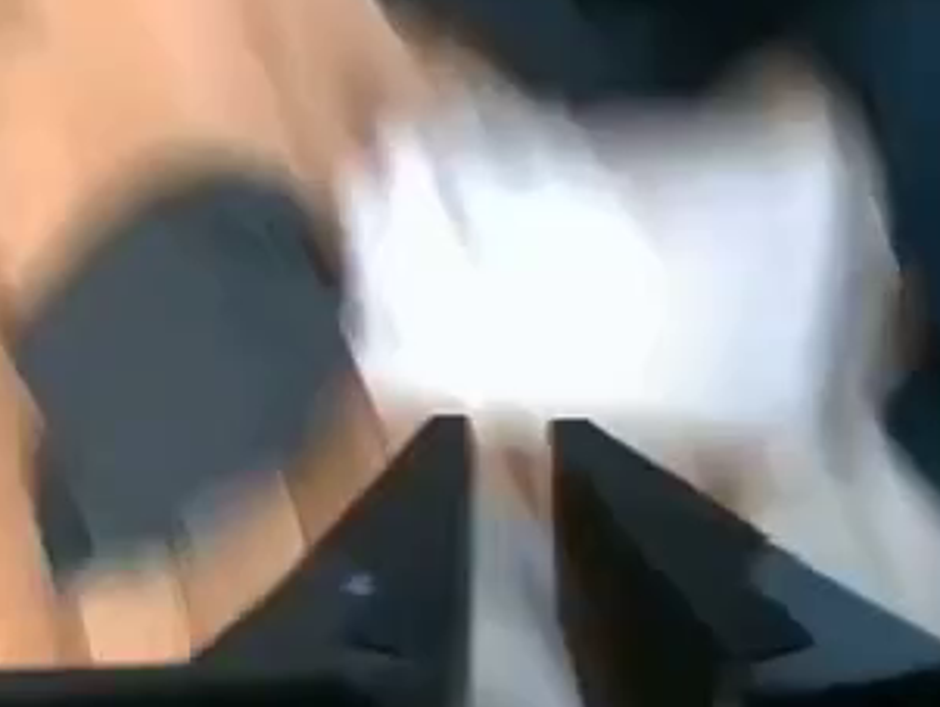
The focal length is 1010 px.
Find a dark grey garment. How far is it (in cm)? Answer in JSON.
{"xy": [182, 359], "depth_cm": 32.6}
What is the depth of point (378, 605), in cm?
6.5
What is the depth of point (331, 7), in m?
0.361
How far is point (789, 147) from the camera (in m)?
0.321
